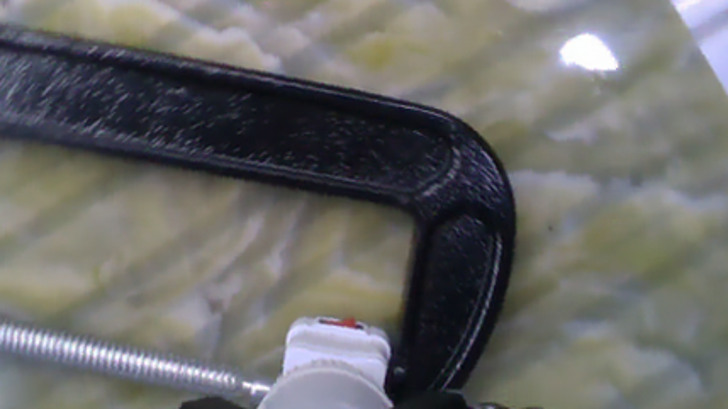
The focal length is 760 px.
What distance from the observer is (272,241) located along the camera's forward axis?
32.5cm

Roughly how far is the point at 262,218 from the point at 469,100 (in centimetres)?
10.1

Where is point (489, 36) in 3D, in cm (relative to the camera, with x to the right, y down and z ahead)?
(5.3, -7.1, 32.3)

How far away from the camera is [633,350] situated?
12.92 inches

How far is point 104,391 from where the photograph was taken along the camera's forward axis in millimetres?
327

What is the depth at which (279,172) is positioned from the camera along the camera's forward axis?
0.308 m

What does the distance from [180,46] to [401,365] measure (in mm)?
161

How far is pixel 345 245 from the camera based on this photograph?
0.326 m

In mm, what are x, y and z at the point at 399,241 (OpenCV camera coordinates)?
(15, 16, 326)

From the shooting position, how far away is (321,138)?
31.0 centimetres

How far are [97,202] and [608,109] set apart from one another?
0.219 m

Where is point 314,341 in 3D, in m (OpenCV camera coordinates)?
(-0.018, 0.051, 0.285)

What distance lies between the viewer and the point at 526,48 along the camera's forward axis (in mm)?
323

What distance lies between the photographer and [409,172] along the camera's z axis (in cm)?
30.9

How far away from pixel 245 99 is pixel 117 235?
81mm

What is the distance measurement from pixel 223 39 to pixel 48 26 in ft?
0.245

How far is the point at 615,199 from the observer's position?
1.069 ft

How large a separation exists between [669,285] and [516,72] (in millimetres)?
110
